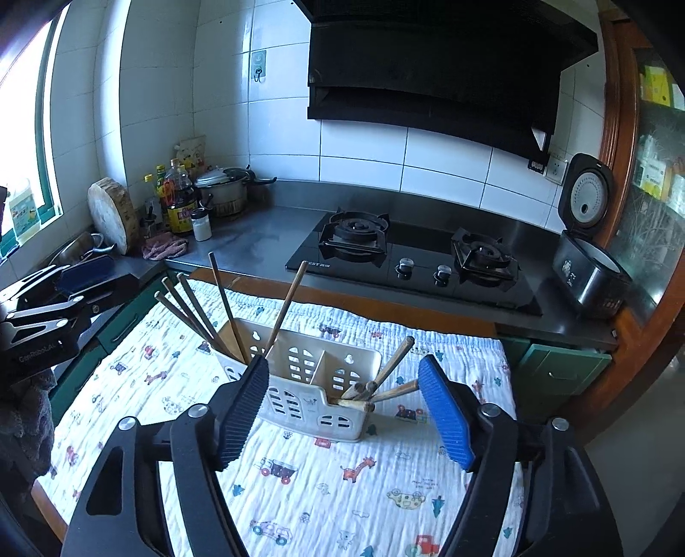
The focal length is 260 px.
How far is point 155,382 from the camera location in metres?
0.366

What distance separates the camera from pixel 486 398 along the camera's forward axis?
385 millimetres

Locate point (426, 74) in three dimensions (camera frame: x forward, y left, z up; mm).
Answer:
(599, -273, 696)

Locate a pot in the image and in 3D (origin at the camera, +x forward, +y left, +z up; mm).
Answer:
[223, 189], at (893, 457, 396)

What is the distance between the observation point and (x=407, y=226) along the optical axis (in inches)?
38.52

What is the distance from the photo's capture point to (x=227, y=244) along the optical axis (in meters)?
0.803

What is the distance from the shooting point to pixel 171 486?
0.231m

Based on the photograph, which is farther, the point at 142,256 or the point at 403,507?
the point at 142,256

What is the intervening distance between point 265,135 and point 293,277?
0.696 metres

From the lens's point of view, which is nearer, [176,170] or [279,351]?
[279,351]

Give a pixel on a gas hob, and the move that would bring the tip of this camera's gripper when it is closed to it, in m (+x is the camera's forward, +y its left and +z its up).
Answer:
[420, 262], offset (0.642, -0.237, 0.126)

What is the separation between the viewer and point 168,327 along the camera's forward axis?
0.478 meters

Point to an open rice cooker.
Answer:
(587,249)

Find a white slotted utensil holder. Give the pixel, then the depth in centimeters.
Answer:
(313, 386), 24.9 centimeters

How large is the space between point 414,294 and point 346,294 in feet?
0.571

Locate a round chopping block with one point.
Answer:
(111, 214)

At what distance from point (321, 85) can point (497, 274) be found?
0.858 m

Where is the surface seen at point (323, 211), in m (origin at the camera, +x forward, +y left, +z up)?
(1.046, 0.072, 0.326)

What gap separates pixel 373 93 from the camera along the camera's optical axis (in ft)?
2.348

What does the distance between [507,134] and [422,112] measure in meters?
0.313

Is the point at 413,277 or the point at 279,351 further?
the point at 413,277

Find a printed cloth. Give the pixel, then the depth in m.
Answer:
(308, 484), 0.272 m

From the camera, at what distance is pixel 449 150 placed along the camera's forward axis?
2.674 ft
